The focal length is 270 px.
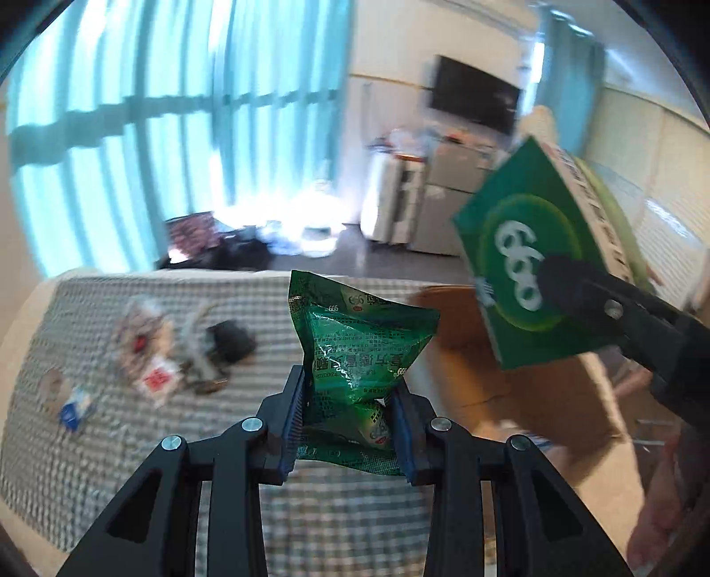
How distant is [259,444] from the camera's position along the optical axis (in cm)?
6.9

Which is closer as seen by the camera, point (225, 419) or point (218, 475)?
point (218, 475)

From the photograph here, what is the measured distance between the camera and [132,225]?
875 mm

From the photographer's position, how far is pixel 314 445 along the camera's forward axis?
0.10 metres

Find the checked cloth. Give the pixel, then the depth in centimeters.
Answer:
(310, 523), 22.5 centimeters

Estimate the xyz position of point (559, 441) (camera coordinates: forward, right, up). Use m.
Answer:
(0.258, 0.303, -0.192)

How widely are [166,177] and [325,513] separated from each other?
64.64 inches

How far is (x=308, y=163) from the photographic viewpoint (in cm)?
176.6

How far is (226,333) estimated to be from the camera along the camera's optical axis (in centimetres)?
36.6

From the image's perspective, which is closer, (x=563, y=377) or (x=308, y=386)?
(x=308, y=386)

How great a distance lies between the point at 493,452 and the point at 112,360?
0.50 m

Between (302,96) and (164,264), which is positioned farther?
(302,96)

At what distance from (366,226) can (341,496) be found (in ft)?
5.66

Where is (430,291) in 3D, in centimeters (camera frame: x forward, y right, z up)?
(29.7, 9.7, 1.5)

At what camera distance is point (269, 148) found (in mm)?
1670

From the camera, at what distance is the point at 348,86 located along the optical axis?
1.35 meters

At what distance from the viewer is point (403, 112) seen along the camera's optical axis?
1.47 meters

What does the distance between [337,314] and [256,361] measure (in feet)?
1.03
